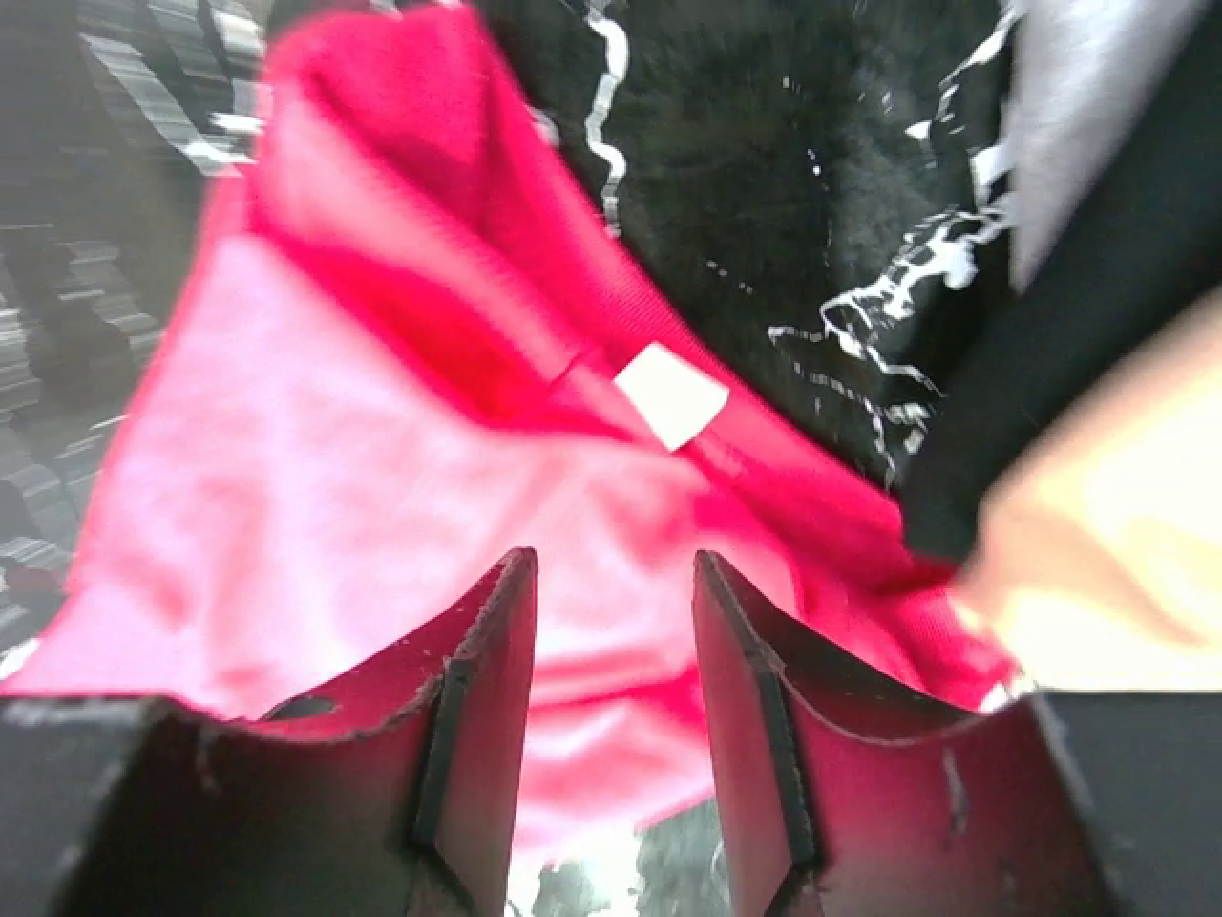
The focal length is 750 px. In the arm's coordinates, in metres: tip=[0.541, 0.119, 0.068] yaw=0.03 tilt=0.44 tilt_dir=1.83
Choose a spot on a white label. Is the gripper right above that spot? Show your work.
White label: pixel (676, 400)
Where the gripper would land: (628, 478)
Gap right in the picture ≈ 0.012 m
Gap up in the picture ≈ 0.020 m
Picture right, in the arm's axes = (cos(yaw), sin(yaw)) = (cos(0.03), sin(0.03)) = (1.000, 0.030)
Picture up, in the arm's axes = (-sin(yaw), cos(yaw)) = (-0.030, 1.000)
Move = gap right × picture right + gap up × picture up = 0.012 × (1.000, 0.030) + 0.020 × (-0.030, 1.000) = (0.011, 0.020) m
Target = tip + move = (0.541, 0.119) + (0.011, 0.020) = (0.552, 0.139) m
Length of the move = √(0.011² + 0.020²) = 0.023 m
Lined up (within 0.02 m)? 0.023 ≥ 0.02, so no
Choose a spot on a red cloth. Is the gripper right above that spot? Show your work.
Red cloth: pixel (379, 405)
Where the gripper would land: (628, 478)
Gap right in the picture ≈ -0.058 m
Gap up in the picture ≈ 0.020 m
Picture right, in the arm's axes = (cos(yaw), sin(yaw)) = (cos(0.03), sin(0.03)) = (1.000, 0.030)
Picture up, in the arm's axes = (-sin(yaw), cos(yaw)) = (-0.030, 1.000)
Move = gap right × picture right + gap up × picture up = -0.058 × (1.000, 0.030) + 0.020 × (-0.030, 1.000) = (-0.059, 0.018) m
Target = tip + move = (0.541, 0.119) + (-0.059, 0.018) = (0.482, 0.137) m
Length of the move = √((-0.059)² + 0.018²) = 0.062 m
Lined up (within 0.02 m)? 0.062 ≥ 0.02, so no
